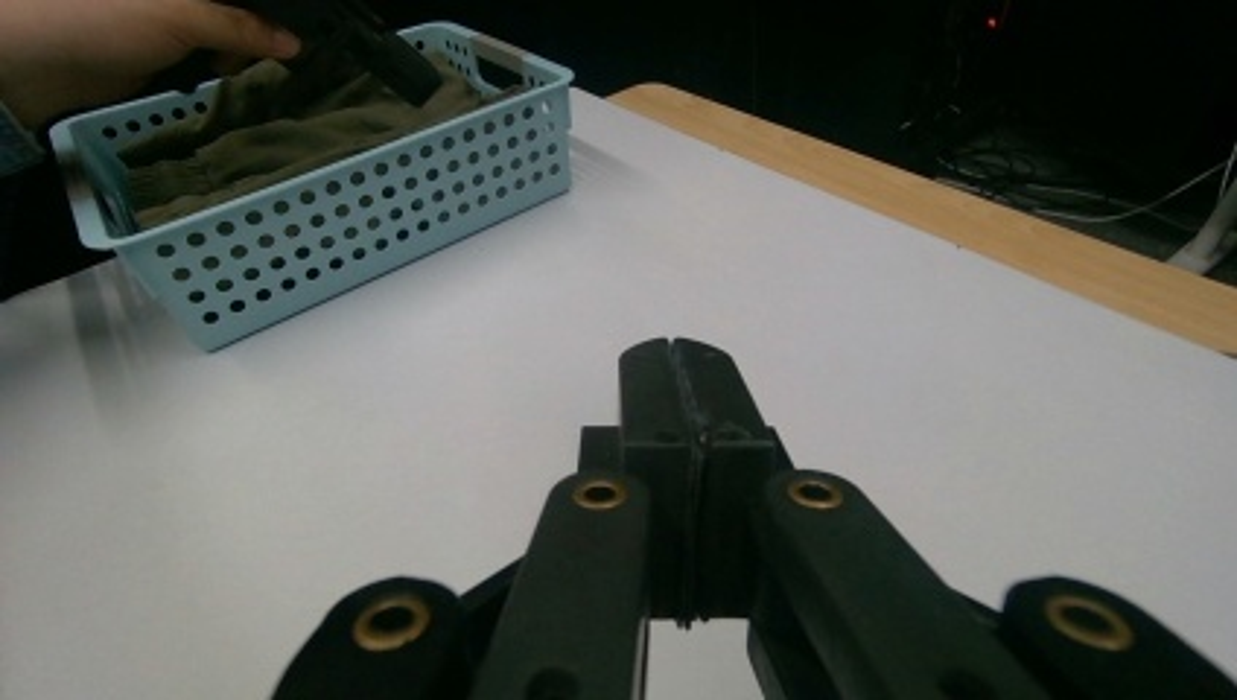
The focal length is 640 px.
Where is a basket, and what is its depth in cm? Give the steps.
Pixel: (255, 258)
Edge pixels: (89, 247), (566, 121)
Size in the image = √((566 - 89)² + (247 - 121)²) = 493 px
Actual size ≈ 27.8 cm
Distance = focal length × actual size / size in the image = 640 × 27.8 / 493 = 36.1 cm
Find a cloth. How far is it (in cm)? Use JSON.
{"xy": [290, 121], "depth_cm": 46.4}
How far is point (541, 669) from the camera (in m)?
0.048
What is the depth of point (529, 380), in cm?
33.8
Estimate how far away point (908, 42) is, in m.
1.393
